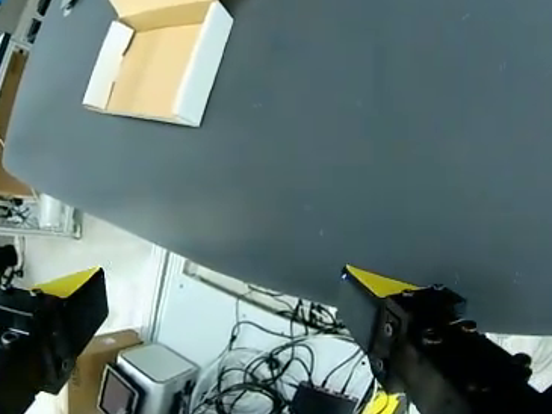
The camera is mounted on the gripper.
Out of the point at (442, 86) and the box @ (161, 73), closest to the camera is the point at (442, 86).
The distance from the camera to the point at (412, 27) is 9.7 inches.
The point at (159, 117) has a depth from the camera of 12.6 inches.
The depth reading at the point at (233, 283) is 43.5 inches.
